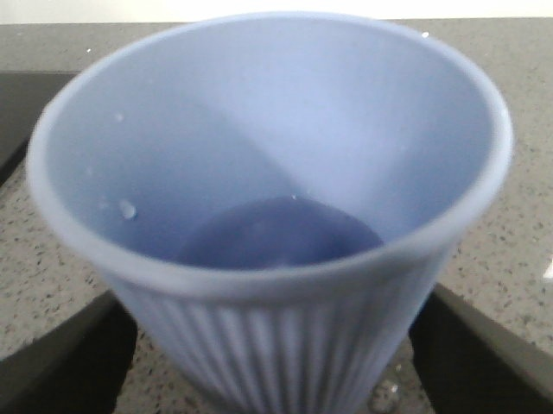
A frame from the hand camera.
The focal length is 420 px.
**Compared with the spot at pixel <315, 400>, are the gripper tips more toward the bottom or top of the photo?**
top

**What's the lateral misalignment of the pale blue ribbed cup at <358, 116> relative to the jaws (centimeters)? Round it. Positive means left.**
-2

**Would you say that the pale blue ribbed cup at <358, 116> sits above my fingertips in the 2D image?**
yes

